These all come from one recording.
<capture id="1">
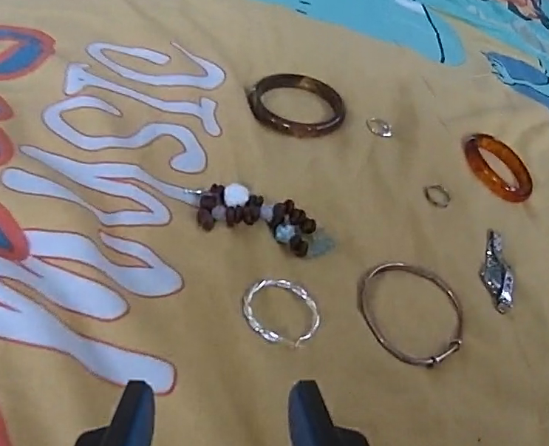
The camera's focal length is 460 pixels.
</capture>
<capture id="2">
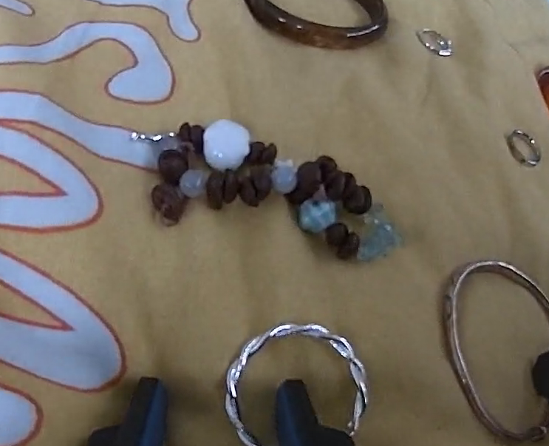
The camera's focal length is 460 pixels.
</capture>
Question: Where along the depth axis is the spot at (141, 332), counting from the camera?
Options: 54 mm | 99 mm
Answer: 99 mm

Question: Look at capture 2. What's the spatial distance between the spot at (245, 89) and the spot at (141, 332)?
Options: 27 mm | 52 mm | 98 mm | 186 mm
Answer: 98 mm

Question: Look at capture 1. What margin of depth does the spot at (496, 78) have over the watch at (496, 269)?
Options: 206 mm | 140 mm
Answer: 206 mm

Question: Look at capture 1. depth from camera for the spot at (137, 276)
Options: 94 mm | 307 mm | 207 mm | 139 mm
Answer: 207 mm

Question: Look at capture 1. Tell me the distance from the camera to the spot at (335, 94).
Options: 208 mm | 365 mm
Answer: 365 mm

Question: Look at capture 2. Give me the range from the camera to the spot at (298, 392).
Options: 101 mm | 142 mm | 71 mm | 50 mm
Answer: 101 mm

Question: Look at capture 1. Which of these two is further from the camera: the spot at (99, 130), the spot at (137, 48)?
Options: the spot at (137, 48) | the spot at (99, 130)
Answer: the spot at (137, 48)

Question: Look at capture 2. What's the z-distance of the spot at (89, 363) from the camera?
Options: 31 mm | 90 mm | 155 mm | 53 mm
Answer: 90 mm

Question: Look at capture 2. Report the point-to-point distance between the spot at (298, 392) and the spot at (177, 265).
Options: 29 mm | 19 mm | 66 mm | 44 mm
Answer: 44 mm

